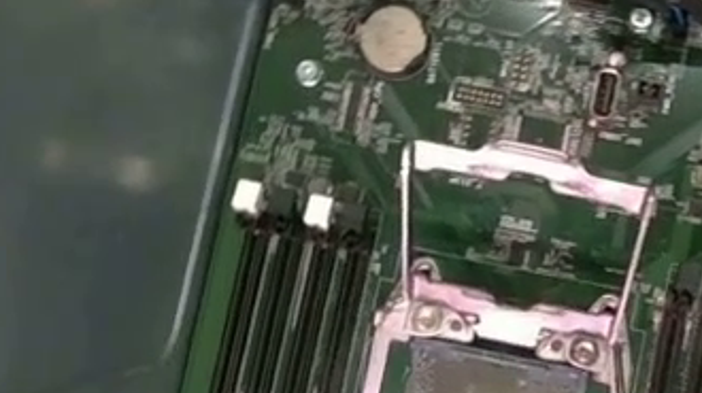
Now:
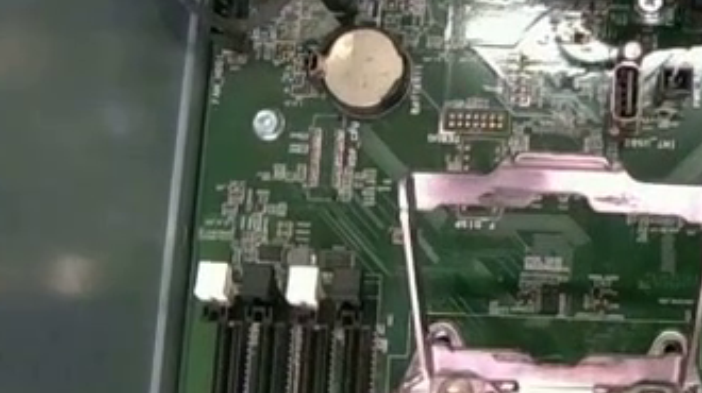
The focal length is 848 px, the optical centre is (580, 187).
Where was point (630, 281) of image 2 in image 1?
[585, 249]
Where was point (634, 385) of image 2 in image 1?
[572, 333]
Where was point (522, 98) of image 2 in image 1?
[520, 84]
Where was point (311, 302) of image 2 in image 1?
[323, 225]
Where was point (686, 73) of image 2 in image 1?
[658, 86]
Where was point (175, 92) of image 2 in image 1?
[236, 36]
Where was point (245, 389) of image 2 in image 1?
[260, 286]
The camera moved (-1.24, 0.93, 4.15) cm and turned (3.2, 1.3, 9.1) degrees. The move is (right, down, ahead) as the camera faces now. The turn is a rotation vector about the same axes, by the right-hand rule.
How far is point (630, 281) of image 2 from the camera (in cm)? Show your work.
Same point in image 1: (585, 249)
Lens distortion: small
Corrected for the turn = (585, 249) rotated by (-3.2, -1.3, -9.1) degrees = (579, 297)
Parallax in x = 579 - 630 = -51 px
Pixels from centre = 579 - 580 = -1 px
Depth = (focal length · move right - pixels from centre · move ahead) / parallax = (848 · (-1.24) - (-1) · 4.15) / (-51) = (-1051.52 - (-4.15)) / (-51) = -1047.37 / (-51) = 20.5 cm
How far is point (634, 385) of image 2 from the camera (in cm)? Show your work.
Same point in image 1: (572, 333)
Lens distortion: small
Corrected for the turn = (572, 333) rotated by (-3.2, -1.3, -9.1) degrees = (580, 383)
Parallax in x = 580 - 634 = -54 px
Pixels from centre = 580 - 580 = 0 px
Depth = (focal length · move right - pixels from centre · move ahead) / parallax = (848 · (-1.24) - 0 · 4.15) / (-54) = (-1051.52 - 0) / (-54) = -1051.52 / (-54) = 19.5 cm
